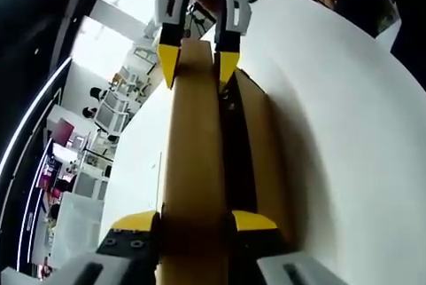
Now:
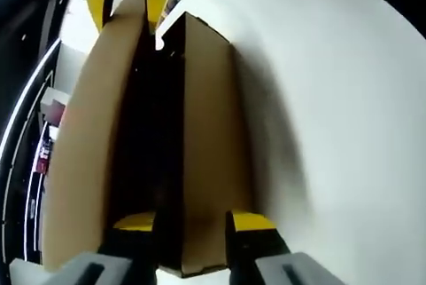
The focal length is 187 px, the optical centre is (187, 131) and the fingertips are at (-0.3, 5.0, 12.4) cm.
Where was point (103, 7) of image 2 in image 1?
[176, 60]
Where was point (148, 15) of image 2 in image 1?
[220, 75]
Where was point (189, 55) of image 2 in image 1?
[245, 110]
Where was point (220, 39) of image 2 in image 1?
[258, 90]
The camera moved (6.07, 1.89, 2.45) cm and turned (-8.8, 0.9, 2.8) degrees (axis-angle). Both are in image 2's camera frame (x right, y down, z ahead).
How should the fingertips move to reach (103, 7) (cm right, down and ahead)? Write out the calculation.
Match in image 1: (176, 60)
Lens distortion: too large to triangulate
Depth ~ 14.3 cm
Right of the camera ~ -8.5 cm
Down from the camera ~ -12.5 cm
From the fingertips = (right, down, depth) - fingertips = (-8.5, -12.5, 14.3) - (-0.3, 5.0, 12.4) = (-8.2, -17.5, 1.9) cm
Would closing now pinch that exact spot? no
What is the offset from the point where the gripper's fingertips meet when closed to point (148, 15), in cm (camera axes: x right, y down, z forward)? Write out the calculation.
Match in image 1: (220, 75)
Lens distortion: too large to triangulate
Depth ~ 15.9 cm
Right of the camera ~ -4.0 cm
Down from the camera ~ -11.7 cm
From the fingertips = (right, down, depth) - fingertips = (-4.0, -11.7, 15.9) - (-0.3, 5.0, 12.4) = (-3.7, -16.7, 3.5) cm
Would closing now pinch that exact spot? no
